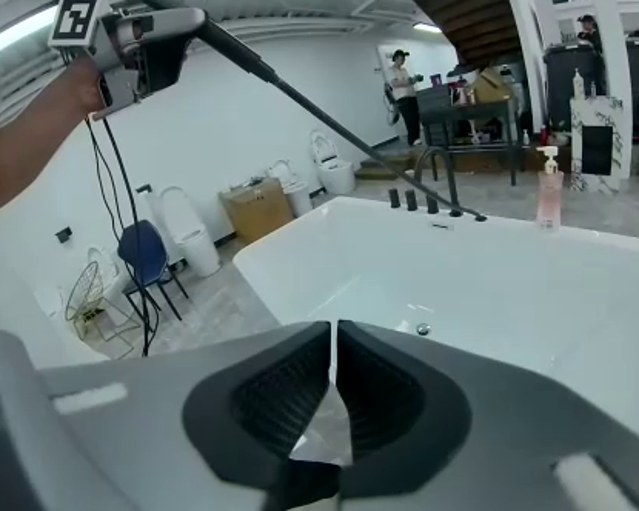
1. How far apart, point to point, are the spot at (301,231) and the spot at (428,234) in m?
~0.685 m
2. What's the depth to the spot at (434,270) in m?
~0.924 m
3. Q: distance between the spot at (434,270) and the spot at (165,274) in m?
~2.975 m
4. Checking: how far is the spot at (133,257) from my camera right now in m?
~1.881 m
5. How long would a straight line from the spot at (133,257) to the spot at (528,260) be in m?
~2.711 m
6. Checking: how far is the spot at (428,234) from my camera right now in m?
~0.889 m
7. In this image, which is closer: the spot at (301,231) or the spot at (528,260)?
The spot at (528,260)
